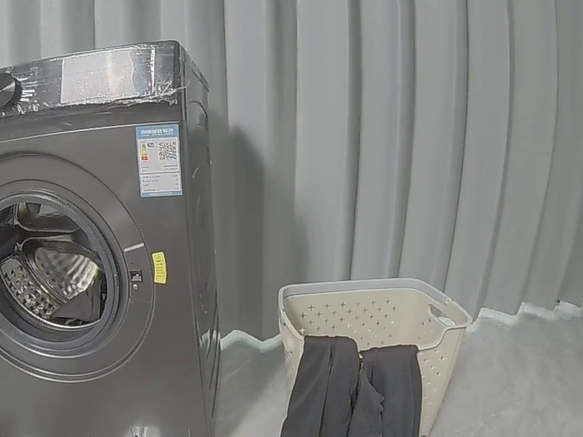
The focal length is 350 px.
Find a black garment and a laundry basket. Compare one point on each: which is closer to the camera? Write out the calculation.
Black garment: pixel (315, 427), depth ≈ 58.7 cm
Laundry basket: pixel (401, 311), depth ≈ 86.9 cm
Compare the depths: 58.7 < 86.9
Closer to the camera: black garment
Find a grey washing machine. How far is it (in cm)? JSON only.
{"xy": [56, 231], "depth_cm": 86.8}
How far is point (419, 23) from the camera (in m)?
0.943
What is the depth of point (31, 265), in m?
0.894
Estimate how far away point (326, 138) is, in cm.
104.6
